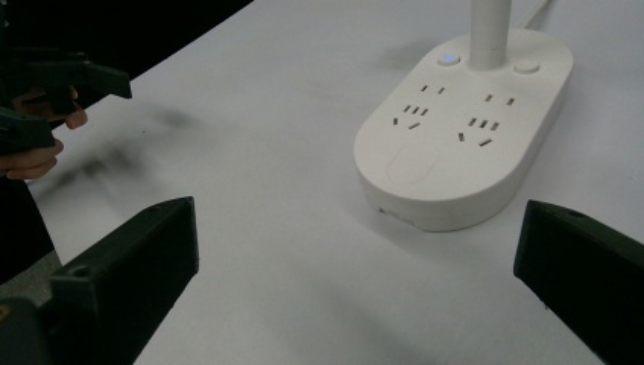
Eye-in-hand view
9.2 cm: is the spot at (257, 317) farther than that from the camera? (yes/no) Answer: yes
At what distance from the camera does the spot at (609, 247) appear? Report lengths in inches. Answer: about 2.6 in
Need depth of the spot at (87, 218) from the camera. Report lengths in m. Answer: about 0.309 m
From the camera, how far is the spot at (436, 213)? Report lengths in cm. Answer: about 17.5 cm
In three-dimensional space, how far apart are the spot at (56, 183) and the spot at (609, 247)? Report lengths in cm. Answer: about 47.5 cm
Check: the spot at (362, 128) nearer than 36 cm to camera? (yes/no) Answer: yes
